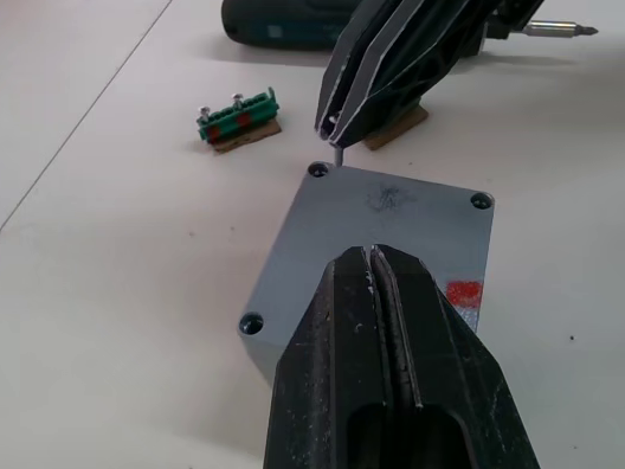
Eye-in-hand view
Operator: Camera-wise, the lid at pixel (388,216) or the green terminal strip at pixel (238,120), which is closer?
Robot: The lid, it seems.
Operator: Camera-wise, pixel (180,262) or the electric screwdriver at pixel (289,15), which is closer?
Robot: Pixel (180,262), it seems.
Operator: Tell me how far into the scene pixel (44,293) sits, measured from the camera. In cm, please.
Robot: The depth is 23.7 centimetres.
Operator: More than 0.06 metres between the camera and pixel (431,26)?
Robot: yes
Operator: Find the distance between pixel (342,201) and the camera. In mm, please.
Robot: Its depth is about 170 millimetres.
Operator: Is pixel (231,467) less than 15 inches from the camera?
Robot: yes
